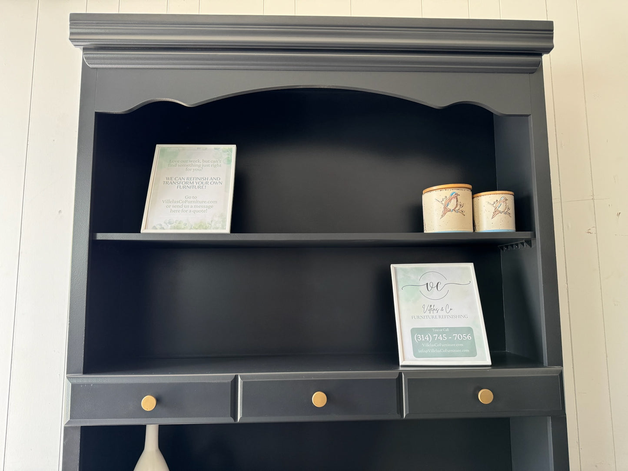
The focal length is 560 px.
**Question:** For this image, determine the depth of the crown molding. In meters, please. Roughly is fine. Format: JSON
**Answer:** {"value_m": 1.4}

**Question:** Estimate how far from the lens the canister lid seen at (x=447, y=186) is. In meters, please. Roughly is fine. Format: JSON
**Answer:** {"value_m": 1.5}

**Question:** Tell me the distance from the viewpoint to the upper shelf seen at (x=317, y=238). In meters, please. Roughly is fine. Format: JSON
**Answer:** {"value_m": 1.4}

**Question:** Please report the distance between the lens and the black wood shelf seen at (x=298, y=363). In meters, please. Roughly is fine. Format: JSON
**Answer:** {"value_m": 1.5}

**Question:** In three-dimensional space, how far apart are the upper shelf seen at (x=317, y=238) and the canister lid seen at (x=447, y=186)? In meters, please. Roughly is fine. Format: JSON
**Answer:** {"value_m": 0.4}

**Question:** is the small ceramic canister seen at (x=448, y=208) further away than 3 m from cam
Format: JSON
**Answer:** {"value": false}

